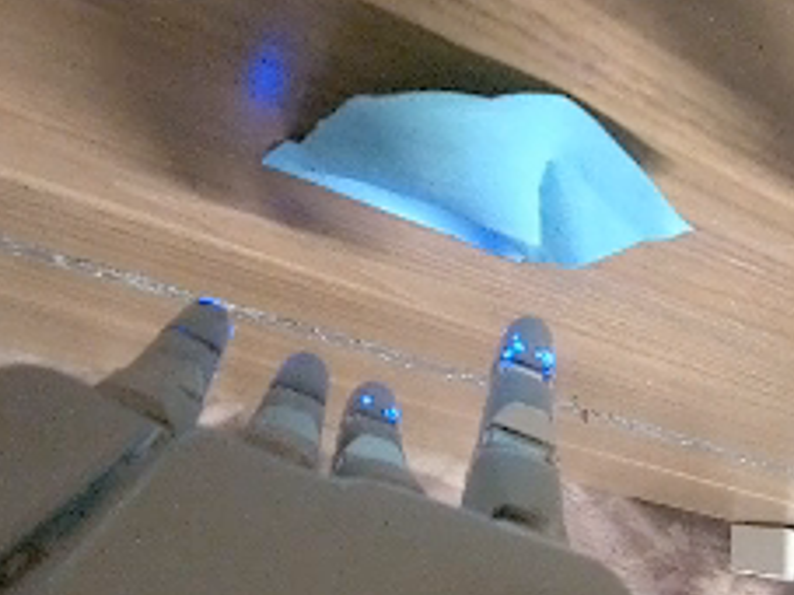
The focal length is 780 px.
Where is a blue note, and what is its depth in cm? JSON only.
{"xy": [477, 176], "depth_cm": 17.1}
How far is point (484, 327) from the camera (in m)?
0.29
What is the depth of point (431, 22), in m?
0.13
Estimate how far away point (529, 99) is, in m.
0.14
